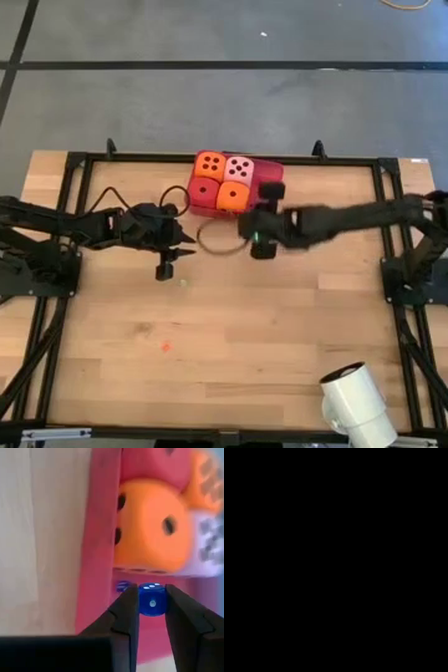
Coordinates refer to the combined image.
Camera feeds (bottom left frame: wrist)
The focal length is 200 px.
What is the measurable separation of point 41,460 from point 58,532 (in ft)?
0.236

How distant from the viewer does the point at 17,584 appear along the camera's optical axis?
0.603 feet

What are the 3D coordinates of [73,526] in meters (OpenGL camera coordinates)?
(-0.040, 0.036, -0.219)

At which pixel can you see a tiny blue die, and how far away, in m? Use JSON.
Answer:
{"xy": [152, 600], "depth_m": 0.095}

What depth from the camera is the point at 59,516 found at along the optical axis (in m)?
0.211

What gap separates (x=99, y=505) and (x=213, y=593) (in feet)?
0.709

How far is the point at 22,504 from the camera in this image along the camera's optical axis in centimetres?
19.1

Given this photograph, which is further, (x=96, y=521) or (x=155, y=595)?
(x=96, y=521)

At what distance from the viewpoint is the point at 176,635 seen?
8.0 cm

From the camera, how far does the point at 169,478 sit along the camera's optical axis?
20.1 centimetres

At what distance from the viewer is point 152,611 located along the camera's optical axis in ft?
0.311

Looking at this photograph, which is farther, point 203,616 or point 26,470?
point 26,470

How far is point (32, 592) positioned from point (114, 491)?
0.117 metres

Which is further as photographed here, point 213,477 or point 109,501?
point 213,477

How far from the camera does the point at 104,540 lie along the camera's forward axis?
18.6 cm

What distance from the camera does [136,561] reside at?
0.602 feet

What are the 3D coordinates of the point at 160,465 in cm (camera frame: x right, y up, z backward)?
(4.8, 9.2, -19.2)
